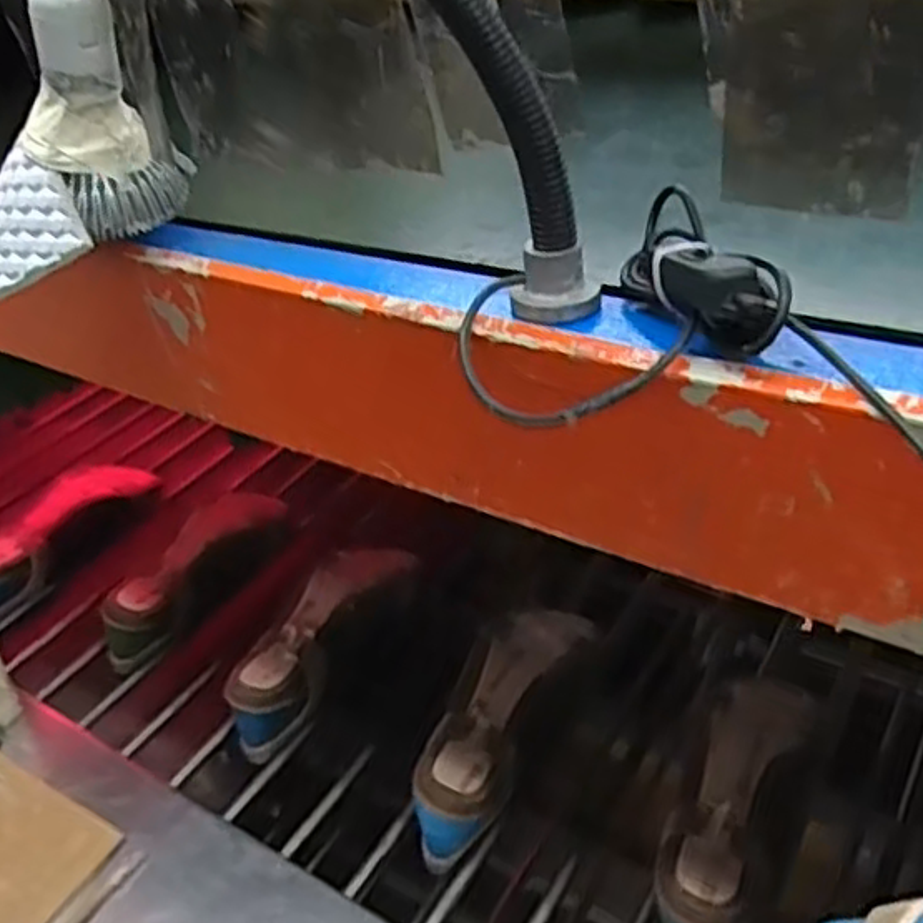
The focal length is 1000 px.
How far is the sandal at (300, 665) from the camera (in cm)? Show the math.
Edges: (406, 551), (240, 750)
Actual size: about 24.5 cm
Apparent size = sqrt((406 - 240)^2 + (750 - 551)^2) = 259 px
Depth = focal length * actual size / apparent size = 1000 * 24.5 / 259 = 94.6 cm
